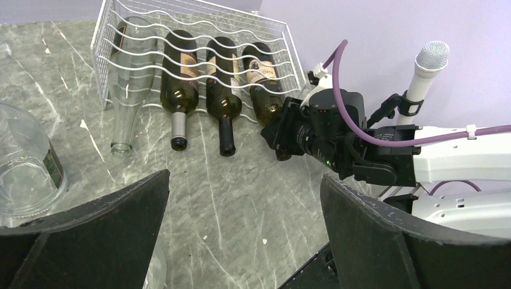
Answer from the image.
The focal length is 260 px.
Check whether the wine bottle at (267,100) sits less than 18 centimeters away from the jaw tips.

no

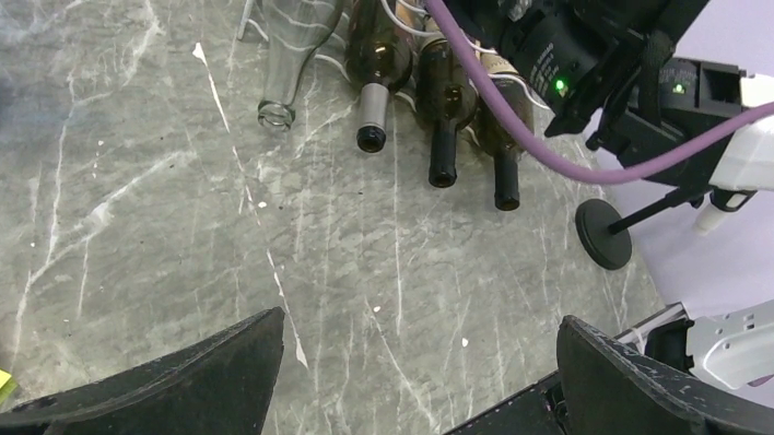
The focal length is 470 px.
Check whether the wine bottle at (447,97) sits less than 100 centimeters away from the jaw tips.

yes

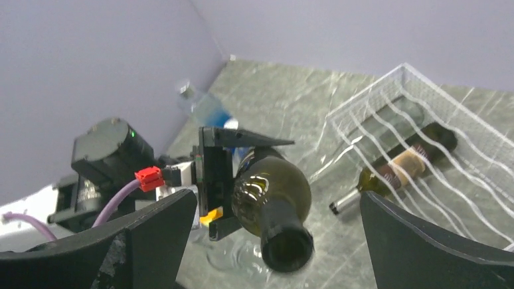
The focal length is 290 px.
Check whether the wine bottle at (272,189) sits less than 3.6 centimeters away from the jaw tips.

no

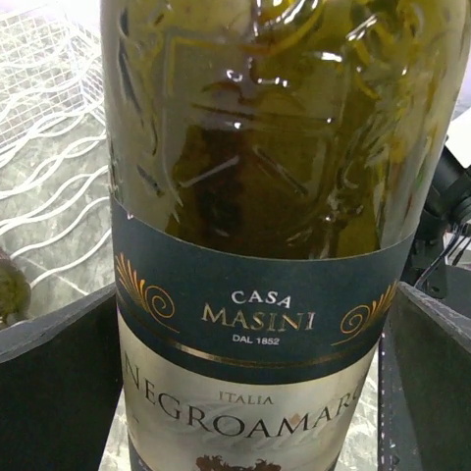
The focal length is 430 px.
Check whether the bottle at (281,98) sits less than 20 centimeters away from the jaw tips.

yes

